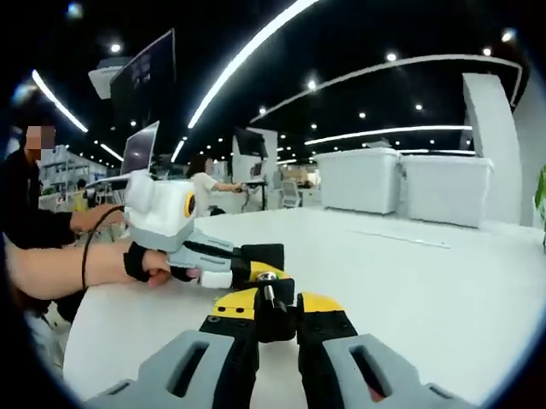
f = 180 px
[INFO] measured depth of the surface at (246, 317) (centimeters): 7
[INFO] the surface at (214, 252) distance from viewpoint (centimeters): 20
[INFO] the surface at (164, 100) depth (from camera) (centimeters): 251
